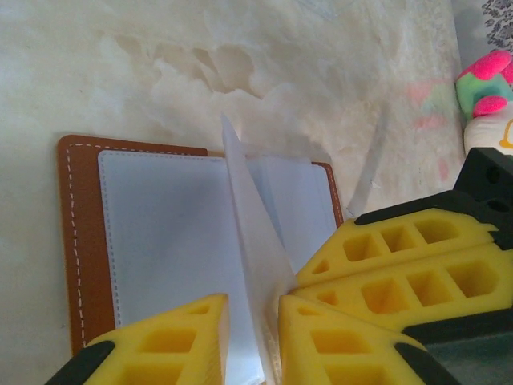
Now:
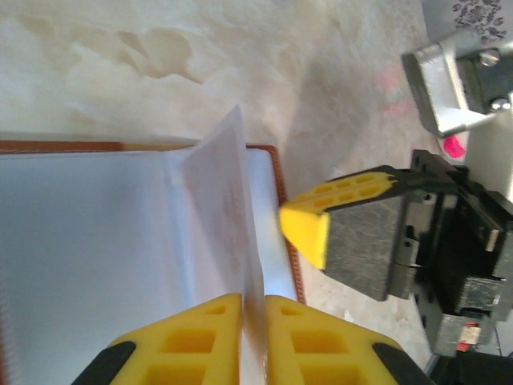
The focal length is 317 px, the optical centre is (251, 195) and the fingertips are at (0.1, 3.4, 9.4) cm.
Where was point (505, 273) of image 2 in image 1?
out of view
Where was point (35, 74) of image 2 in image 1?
[126, 89]
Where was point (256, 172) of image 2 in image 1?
[312, 187]
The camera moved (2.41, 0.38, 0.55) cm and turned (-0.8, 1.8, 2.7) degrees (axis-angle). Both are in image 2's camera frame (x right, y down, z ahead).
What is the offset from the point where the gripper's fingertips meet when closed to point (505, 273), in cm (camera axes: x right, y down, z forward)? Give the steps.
In image 1: out of view, so can't triangulate
Estimated depth ≈ 11.8 cm
Right of the camera = (x - centre x) × depth / focal length = (505 - 251) × 11.8 / 317 = 9.5 cm
Down from the camera = (y - centre y) × depth / focal length = (273 - 195) × 11.8 / 317 = 2.9 cm
From the fingertips = (right, down, depth) - fingertips = (9.5, 2.9, 11.8) - (0.1, 3.4, 9.4) = (9.4, -0.5, 2.4) cm
Between the fingers? no
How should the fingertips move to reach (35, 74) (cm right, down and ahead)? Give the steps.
In image 1: (126, 89)
Lens distortion: small
Without the rotation = (126, 89) rotated by (0.8, -1.8, -2.7) degrees = (109, 89)
Disparity in x = 109 - 35 = 74 px
Pixels from centre = 109 - 251 = -142 px
Depth = (focal length × move right - pixels from centre × move ahead) / disparity = (317 × 2.41 - (-142) × 0.55) / 74 = (763.97 - (-78.1)) / 74 = 842.07 / 74 = 11.4 cm
Right of the camera = (x - centre x) × depth / focal length = (35 - 251) × 11.4 / 317 = -7.8 cm
Down from the camera = (y - centre y) × depth / focal length = (74 - 195) × 11.4 / 317 = -4.4 cm
From the fingertips = (right, down, depth) - fingertips = (-7.8, -4.4, 11.4) - (0.1, 3.4, 9.4) = (-7.9, -7.8, 2.0) cm
Between the fingers? no
